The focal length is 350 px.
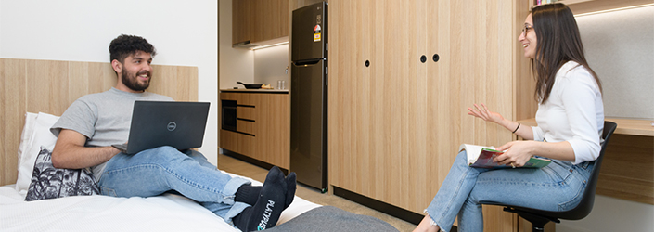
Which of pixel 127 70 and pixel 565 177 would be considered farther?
pixel 127 70

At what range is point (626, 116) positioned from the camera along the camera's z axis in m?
1.91

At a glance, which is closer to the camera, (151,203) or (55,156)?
(151,203)

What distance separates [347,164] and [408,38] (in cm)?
107

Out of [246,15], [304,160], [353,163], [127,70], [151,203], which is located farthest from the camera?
[246,15]

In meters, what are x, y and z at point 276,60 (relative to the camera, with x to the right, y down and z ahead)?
(-0.64, -0.70, 4.42)

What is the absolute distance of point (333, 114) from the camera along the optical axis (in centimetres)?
285

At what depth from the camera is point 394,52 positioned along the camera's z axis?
2.34 meters

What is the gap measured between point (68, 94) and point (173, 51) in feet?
1.91

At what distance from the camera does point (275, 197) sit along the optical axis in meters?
1.17

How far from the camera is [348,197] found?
2799 mm

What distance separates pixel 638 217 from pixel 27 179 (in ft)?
9.63

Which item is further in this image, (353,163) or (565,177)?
(353,163)

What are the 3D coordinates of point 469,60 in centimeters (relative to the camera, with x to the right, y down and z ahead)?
(80, -31, 195)

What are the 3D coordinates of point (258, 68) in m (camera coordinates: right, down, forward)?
(-0.95, -0.66, 4.84)

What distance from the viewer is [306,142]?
10.3 ft

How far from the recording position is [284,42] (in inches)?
160

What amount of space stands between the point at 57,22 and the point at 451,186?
2014mm

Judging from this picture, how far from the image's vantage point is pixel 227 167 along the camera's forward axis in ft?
13.1

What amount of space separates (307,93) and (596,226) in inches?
86.4

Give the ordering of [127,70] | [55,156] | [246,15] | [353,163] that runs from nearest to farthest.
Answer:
[55,156] < [127,70] < [353,163] < [246,15]

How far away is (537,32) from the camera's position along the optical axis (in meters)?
1.46

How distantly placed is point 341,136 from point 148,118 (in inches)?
65.8
